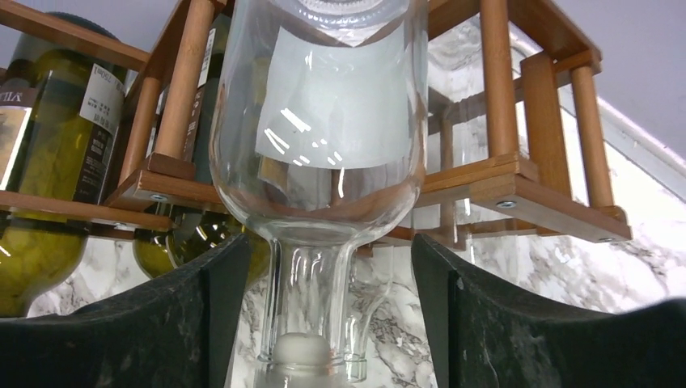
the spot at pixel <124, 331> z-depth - 0.06 metres
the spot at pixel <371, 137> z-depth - 0.13 metres
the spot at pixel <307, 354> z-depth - 0.12 metres
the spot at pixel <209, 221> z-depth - 0.21 metres
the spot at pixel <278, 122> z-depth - 0.12 metres
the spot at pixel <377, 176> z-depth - 0.12 metres
